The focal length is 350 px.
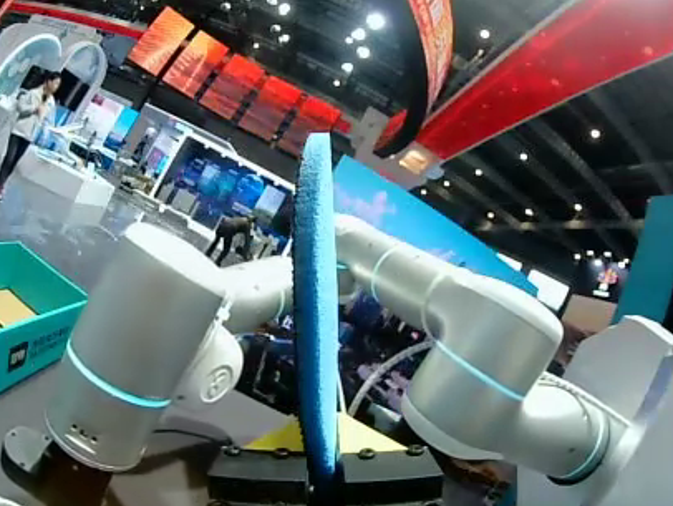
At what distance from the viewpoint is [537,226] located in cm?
742.3

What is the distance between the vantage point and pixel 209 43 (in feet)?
22.776

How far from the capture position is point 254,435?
784 millimetres

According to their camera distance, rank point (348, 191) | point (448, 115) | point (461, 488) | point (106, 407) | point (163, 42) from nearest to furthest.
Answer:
point (106, 407), point (348, 191), point (461, 488), point (448, 115), point (163, 42)

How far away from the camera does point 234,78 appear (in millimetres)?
7242

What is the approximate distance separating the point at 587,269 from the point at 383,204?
7.029m

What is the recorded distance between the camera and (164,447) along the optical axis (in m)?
0.557

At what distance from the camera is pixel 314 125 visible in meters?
7.650

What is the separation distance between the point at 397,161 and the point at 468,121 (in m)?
2.236

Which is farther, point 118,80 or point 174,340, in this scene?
point 118,80

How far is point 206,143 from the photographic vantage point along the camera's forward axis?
23.477 feet

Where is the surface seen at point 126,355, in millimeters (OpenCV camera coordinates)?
(-142, 66, 199)

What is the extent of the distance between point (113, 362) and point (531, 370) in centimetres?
35.9

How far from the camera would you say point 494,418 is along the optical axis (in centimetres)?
29.6

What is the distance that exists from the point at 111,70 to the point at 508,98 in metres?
8.463

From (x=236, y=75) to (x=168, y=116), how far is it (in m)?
1.821

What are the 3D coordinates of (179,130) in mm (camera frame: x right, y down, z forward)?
(-3507, -2835, 7051)

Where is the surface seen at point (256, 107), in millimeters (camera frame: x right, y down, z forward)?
(-1818, -3358, 7403)

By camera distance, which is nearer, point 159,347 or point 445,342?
point 159,347

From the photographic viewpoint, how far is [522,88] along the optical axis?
12.933 feet

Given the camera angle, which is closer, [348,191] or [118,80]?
[348,191]

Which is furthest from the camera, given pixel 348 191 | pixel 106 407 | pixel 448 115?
pixel 448 115

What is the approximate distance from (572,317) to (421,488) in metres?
7.569
